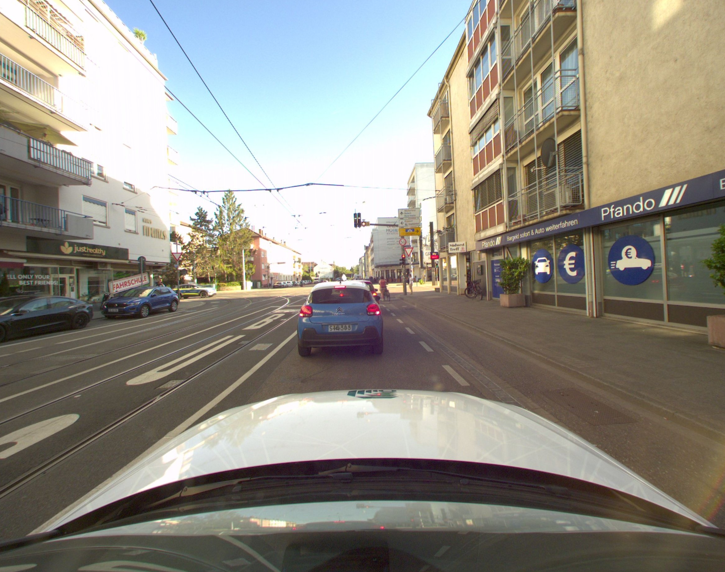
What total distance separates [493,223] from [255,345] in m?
10.6

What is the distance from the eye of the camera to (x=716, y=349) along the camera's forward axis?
4644mm

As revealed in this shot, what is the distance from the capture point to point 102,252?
18.0m

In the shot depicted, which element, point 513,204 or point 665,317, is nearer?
point 665,317

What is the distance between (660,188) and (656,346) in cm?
312

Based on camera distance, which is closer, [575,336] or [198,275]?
[575,336]

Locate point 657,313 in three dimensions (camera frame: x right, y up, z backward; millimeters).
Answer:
(6529, -595, -6537)

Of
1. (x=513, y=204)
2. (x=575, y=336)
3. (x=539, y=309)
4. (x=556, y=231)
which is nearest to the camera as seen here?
(x=575, y=336)

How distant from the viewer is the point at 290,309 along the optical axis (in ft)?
51.4

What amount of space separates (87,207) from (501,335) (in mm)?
22064

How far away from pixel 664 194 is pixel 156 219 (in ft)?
91.1

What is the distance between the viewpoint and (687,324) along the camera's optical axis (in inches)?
233

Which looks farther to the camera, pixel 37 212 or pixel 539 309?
pixel 37 212

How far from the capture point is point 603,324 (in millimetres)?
7014

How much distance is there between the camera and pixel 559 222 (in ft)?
28.4

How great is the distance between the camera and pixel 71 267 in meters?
17.4

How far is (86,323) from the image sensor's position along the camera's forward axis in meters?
12.5

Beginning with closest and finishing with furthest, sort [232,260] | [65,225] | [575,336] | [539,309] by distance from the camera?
[575,336], [539,309], [65,225], [232,260]

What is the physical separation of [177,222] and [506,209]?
27.2 metres

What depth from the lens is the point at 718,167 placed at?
16.9 ft

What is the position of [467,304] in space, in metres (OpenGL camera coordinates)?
(4.71, -0.79, -13.34)

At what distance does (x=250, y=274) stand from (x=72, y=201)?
4611cm

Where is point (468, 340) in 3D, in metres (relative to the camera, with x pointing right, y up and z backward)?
(2.43, -1.23, -6.84)
